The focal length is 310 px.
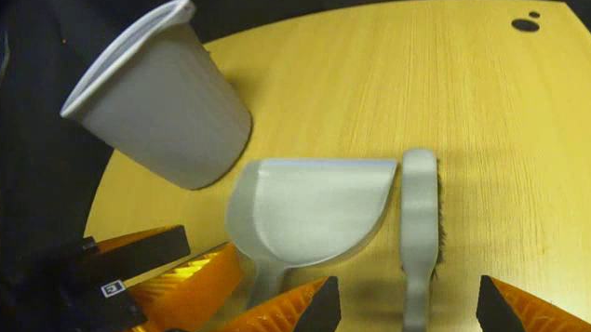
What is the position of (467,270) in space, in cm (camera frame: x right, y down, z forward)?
(16.0, 11.9, 23.8)

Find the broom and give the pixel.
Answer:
(419, 239)

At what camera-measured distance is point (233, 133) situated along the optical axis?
1.394 ft

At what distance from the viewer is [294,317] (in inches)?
4.41

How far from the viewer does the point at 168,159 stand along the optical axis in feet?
1.231

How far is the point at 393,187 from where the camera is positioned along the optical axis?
0.322m

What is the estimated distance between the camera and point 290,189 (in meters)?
0.379

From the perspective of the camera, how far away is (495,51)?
0.352m

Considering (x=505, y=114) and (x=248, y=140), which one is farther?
(x=248, y=140)

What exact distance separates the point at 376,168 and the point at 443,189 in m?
0.082

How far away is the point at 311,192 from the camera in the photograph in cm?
36.3

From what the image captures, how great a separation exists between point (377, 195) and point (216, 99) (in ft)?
0.817

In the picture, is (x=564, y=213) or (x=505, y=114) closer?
(x=564, y=213)

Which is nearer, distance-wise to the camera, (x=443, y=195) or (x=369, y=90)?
(x=443, y=195)

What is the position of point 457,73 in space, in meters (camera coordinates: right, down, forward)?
(0.222, -0.157, 0.363)

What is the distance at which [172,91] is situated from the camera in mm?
314

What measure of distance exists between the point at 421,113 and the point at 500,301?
308 millimetres

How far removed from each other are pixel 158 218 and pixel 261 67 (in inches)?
14.70
